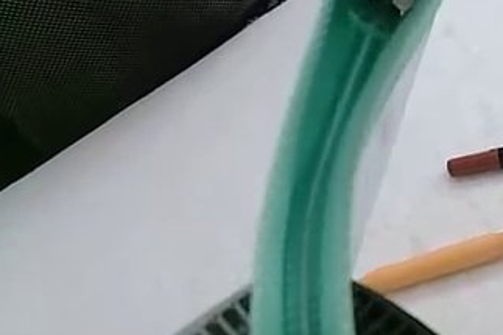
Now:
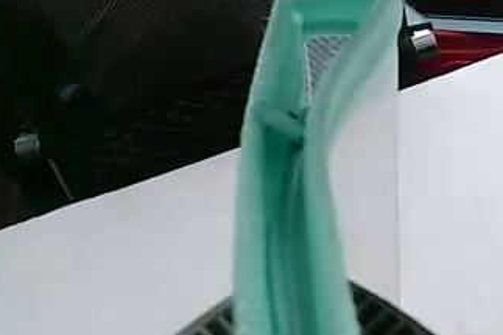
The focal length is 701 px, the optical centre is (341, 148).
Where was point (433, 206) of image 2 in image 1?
hidden
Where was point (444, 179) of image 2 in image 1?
hidden
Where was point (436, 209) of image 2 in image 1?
hidden
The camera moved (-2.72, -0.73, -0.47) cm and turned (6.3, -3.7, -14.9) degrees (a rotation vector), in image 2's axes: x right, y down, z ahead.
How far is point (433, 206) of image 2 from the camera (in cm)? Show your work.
In image 1: hidden, so can't triangulate
Depth ~ 39.9 cm
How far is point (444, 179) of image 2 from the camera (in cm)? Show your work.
In image 1: hidden, so can't triangulate
Depth ~ 41.8 cm
